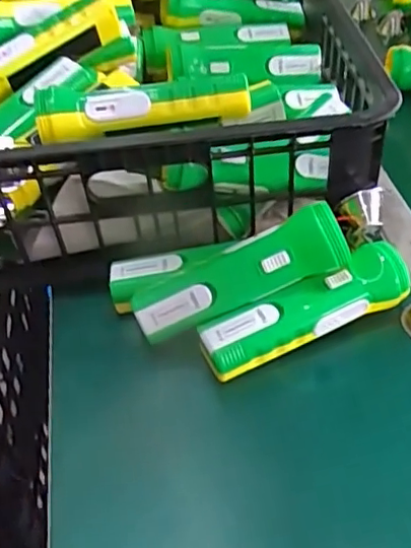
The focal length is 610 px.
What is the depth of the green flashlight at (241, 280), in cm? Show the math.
Edge pixels: (137, 321), (340, 230)
Real size ≈ 16.5 cm
Size in the image = √((340 − 137)² + (321 − 230)²) = 222 px
Depth = focal length × real size ÷ size in the image = 610 × 16.5 ÷ 222 = 45.3 cm
